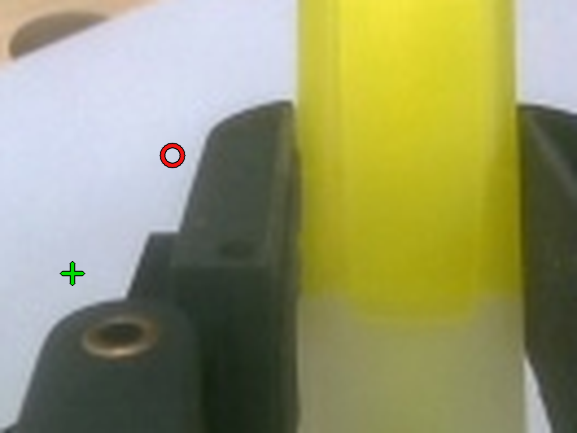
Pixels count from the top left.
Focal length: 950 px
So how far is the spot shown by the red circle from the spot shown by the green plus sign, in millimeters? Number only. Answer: 59
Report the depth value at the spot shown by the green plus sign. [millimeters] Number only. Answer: 275
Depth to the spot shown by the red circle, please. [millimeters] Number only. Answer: 315
